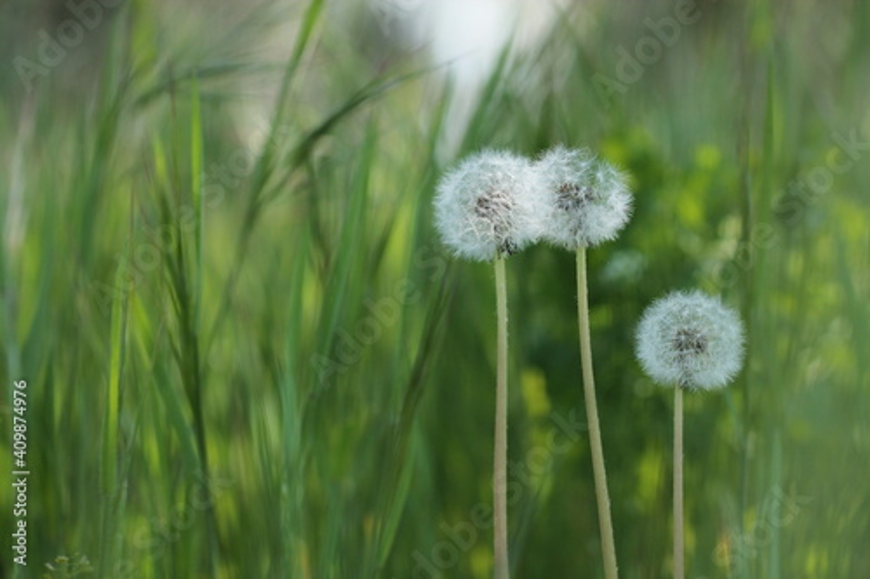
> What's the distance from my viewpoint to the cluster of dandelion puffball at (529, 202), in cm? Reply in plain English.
The distance from the camera to the cluster of dandelion puffball at (529, 202) is 67.2 centimeters.
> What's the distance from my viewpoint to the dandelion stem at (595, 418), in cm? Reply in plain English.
The distance from the camera to the dandelion stem at (595, 418) is 64.2 centimeters.
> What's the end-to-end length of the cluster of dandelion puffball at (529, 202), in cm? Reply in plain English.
In the real world, the longest dimension of the cluster of dandelion puffball at (529, 202) is about 7.8 centimeters.
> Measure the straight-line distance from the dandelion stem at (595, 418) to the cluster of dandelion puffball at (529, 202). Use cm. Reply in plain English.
The dandelion stem at (595, 418) and the cluster of dandelion puffball at (529, 202) are 9.2 centimeters apart.
